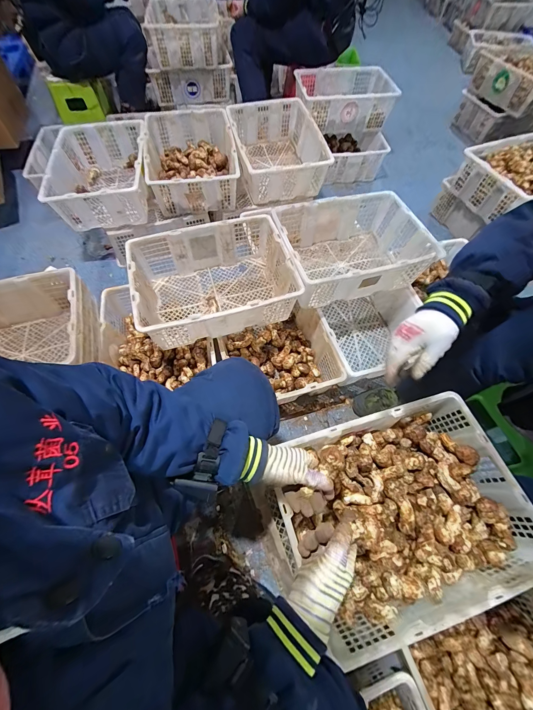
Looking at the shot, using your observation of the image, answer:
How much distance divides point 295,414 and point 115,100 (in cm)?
240.4

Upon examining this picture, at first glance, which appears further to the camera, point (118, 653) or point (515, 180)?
point (515, 180)

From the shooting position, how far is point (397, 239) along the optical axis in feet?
3.447

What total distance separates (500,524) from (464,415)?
22.6cm

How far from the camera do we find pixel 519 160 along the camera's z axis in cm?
117.5

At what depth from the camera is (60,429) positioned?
8.50 inches

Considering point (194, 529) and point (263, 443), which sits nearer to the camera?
point (263, 443)

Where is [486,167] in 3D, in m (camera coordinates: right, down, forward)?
(0.899, -0.771, 1.138)

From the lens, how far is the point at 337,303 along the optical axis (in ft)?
3.743

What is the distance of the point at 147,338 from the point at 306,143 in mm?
1222

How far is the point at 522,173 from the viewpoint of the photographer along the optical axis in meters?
1.146

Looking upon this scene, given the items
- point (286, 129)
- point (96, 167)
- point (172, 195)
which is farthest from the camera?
point (286, 129)

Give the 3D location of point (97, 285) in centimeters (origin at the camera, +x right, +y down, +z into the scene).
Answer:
(-79.9, -32.8, 124.7)

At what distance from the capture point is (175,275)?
0.984 meters

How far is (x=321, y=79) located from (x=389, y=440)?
1.977 meters

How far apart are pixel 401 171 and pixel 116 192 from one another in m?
1.646

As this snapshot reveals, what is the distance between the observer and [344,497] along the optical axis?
0.625 meters

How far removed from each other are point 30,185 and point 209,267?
1134 millimetres

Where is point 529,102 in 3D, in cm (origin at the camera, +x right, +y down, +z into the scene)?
(144.7, -139.6, 153.5)

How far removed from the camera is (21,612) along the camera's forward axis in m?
0.108

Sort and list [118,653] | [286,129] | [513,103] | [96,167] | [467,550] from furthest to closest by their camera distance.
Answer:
[513,103]
[286,129]
[96,167]
[467,550]
[118,653]

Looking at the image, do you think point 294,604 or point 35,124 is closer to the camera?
point 294,604

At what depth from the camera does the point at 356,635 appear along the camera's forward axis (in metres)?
0.491
